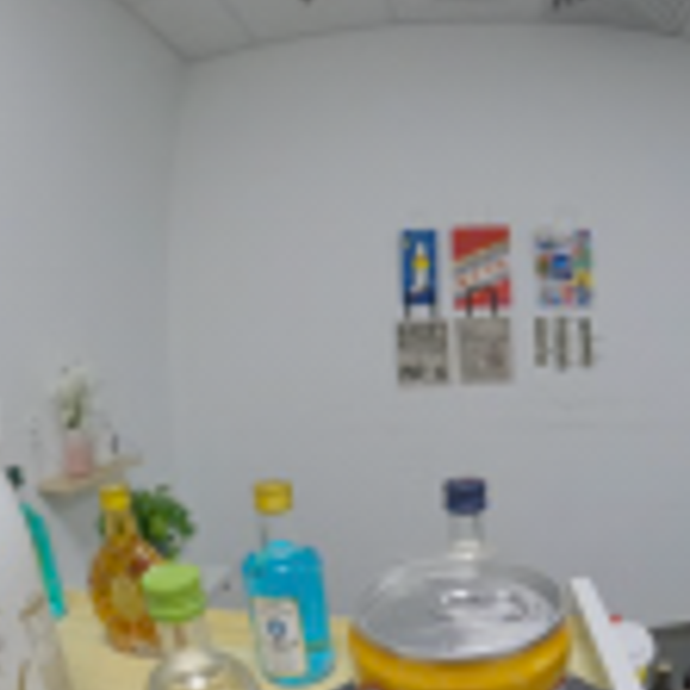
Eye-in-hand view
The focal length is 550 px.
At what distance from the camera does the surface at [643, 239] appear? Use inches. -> 68.6 in
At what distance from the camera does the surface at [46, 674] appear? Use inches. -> 6.1 in
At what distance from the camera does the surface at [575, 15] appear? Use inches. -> 68.8 in
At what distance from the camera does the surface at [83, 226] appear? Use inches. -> 62.9 in
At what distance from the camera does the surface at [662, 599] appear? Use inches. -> 66.4 in
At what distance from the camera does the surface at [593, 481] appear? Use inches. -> 69.5 in
